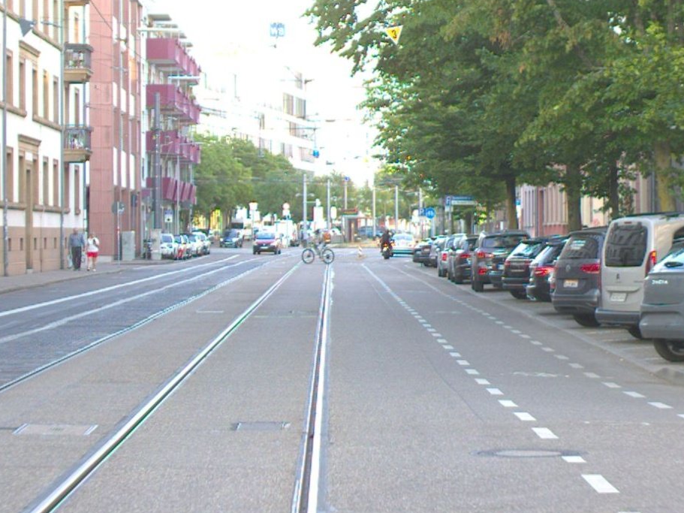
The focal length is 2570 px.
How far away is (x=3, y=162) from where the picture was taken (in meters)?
77.9

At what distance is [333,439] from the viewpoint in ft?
62.9

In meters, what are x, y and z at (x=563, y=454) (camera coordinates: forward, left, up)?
(17.20, -1.48, -1.32)

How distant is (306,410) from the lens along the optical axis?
856 inches

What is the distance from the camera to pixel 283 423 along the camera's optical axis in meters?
20.3

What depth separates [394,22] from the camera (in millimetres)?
59738

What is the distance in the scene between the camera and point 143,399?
75.0ft

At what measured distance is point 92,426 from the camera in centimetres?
1994

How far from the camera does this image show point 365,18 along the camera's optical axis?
6124 centimetres

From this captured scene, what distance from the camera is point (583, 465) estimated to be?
53.4ft
